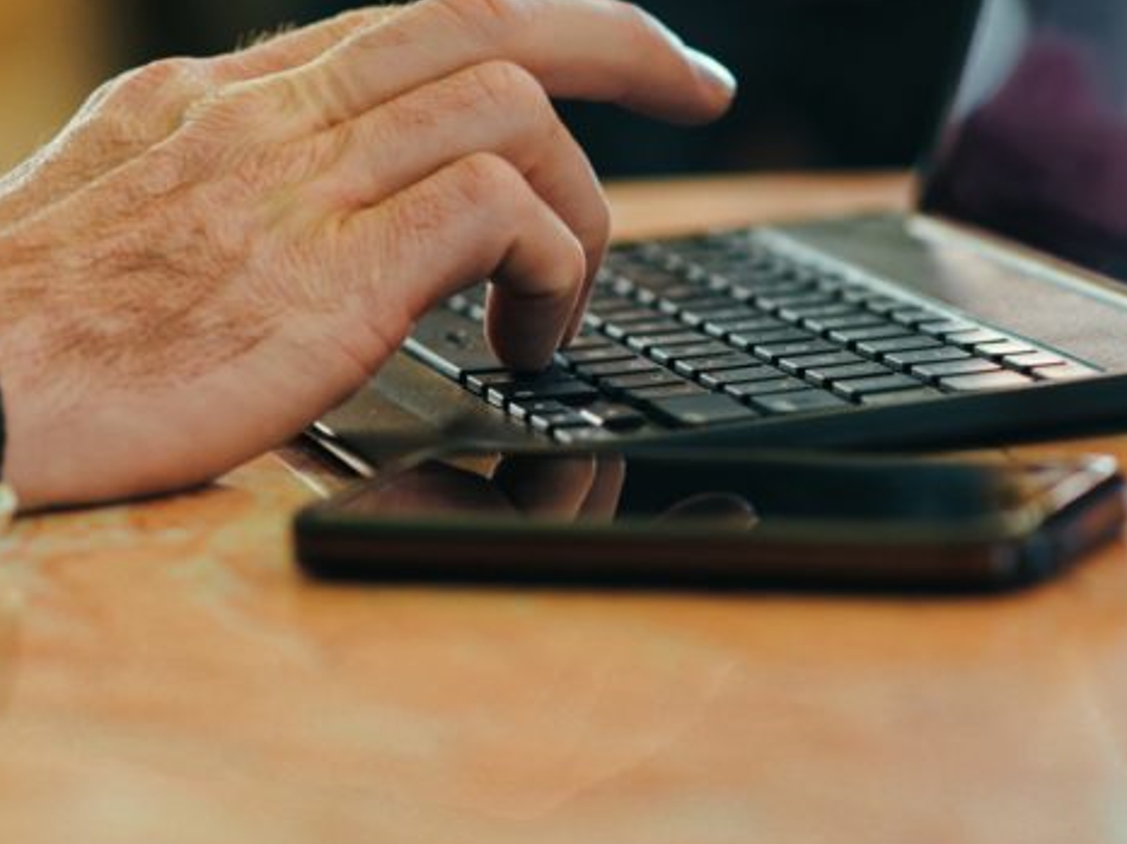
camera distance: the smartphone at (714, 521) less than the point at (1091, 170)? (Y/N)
Y.
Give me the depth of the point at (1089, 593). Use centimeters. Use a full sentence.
The z-distance from the camera to the point at (1089, 593) is 64.2 centimeters.
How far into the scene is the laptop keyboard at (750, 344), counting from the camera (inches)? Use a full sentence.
The laptop keyboard at (750, 344) appears at a camera distance of 30.6 inches.
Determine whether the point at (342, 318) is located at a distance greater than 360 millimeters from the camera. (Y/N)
Y.
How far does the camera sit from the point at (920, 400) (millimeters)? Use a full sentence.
The depth of the point at (920, 400) is 719 millimeters.
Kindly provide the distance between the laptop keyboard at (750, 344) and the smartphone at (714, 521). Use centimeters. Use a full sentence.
The real-world distance between the laptop keyboard at (750, 344) and the smartphone at (714, 521) is approximately 13.3 centimeters.
